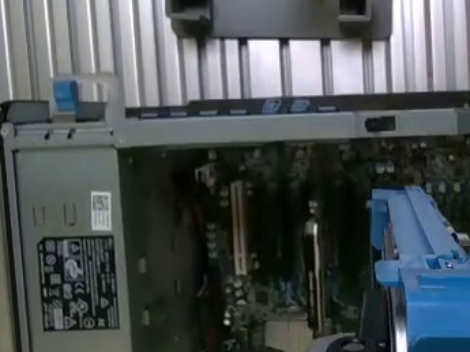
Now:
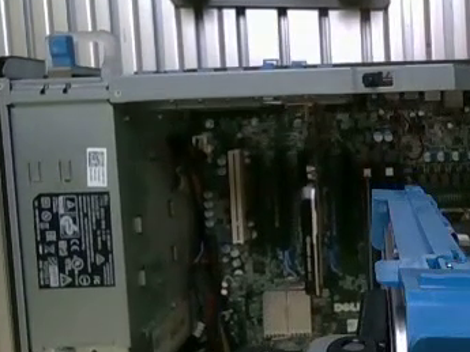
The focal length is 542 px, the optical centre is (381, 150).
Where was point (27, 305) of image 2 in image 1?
[32, 347]
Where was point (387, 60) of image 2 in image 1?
[389, 92]
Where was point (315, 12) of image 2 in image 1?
[317, 42]
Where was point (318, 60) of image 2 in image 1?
[320, 90]
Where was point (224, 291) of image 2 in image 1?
[226, 321]
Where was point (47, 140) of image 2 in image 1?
[51, 184]
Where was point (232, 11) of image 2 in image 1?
[234, 41]
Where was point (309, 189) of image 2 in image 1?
[312, 225]
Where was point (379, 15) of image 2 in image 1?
[381, 44]
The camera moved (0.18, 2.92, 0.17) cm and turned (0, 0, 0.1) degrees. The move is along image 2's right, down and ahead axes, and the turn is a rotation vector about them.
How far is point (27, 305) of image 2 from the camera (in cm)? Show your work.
In image 1: (32, 347)
Lens distortion: too large to triangulate
Depth by eye ≈ 35.6 cm
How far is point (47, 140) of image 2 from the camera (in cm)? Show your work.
In image 1: (51, 184)
Lens distortion: too large to triangulate
Depth by eye ≈ 34.7 cm
